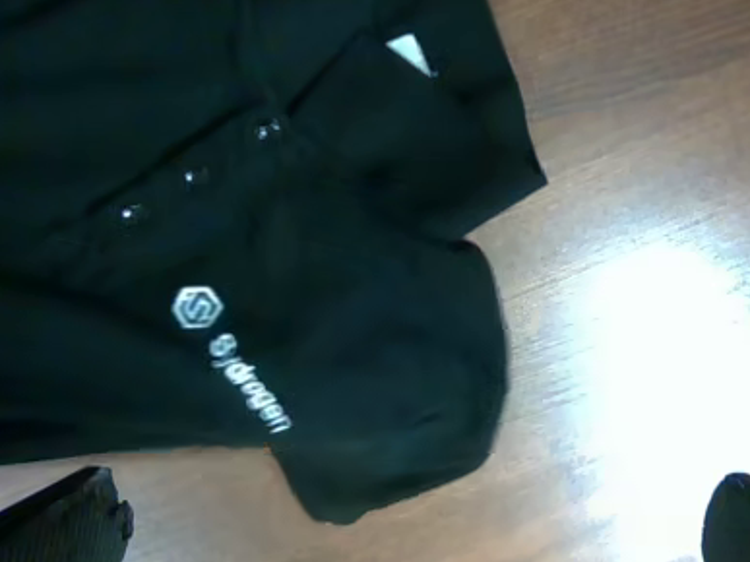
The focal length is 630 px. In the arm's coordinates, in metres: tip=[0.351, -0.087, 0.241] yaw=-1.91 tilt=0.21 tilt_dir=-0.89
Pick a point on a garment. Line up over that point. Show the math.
Garment: at (150, 188)
Going straight down, the gripper lands at: (364, 221)
Error right in the image ≈ -0.108 m
Error up in the image ≈ 0.019 m
Image right, in the arm's axes = (cos(yaw), sin(yaw)) = (cos(-1.91), sin(-1.91)) = (-0.333, -0.943)
Image up, in the arm's axes = (-sin(yaw), cos(yaw)) = (0.943, -0.333)
Move = error right · image right + error up · image up = -0.108 · (-0.333, -0.943) + 0.019 · (0.943, -0.333) = (0.054, 0.096) m
Target = tip + move = (0.351, -0.087) + (0.054, 0.096) = (0.405, 0.009) m
Distance to move = √(0.054² + 0.096²) = 0.110 m
Lined up already (within 0.02 m)? 0.110 ≥ 0.02, so no
